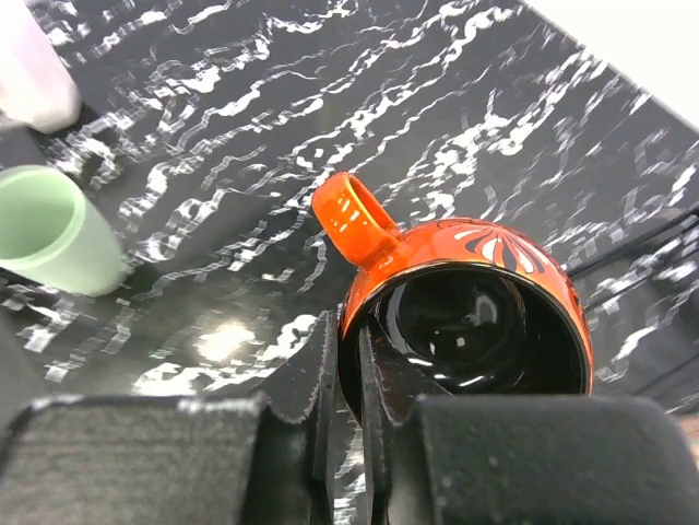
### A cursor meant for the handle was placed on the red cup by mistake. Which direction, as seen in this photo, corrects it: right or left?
left

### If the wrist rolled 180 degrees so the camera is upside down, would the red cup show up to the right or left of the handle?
left

